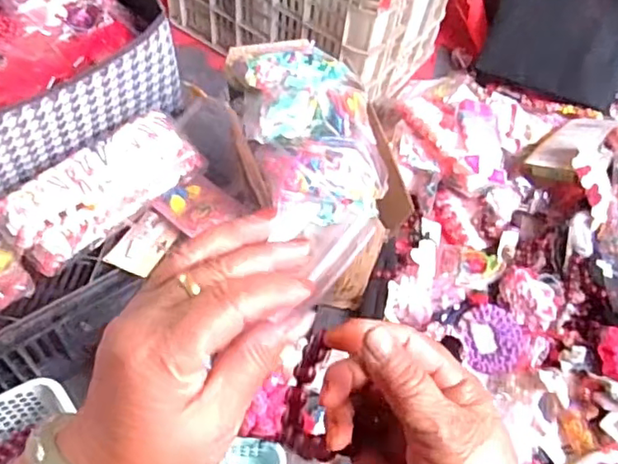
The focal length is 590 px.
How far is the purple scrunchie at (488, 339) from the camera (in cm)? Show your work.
Edges: (490, 303), (490, 375)
Actual span ~ 10.7 cm
Apparent span = 375 - 303 = 72 px
Distance from the camera = focal length * actual span / apparent span = 590 * 10.7 / 72 = 87.7 cm
